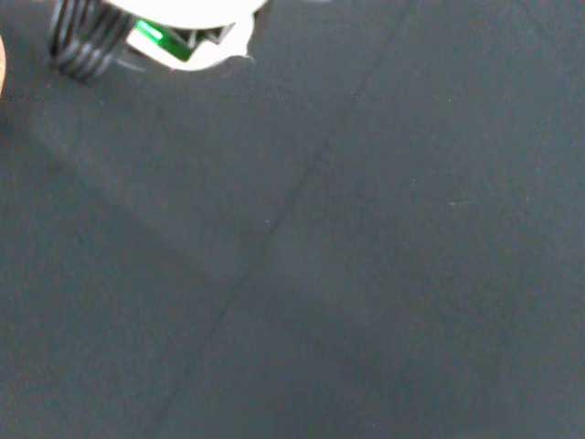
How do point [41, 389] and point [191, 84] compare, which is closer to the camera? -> I'd say point [41, 389].
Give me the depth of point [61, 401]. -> About 27.5 centimetres from the camera.
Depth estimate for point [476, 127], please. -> It's about 48.3 centimetres away.
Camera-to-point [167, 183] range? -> Around 32.4 centimetres.
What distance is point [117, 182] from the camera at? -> 30.9 centimetres from the camera.
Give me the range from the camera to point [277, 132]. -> Around 37.1 centimetres.
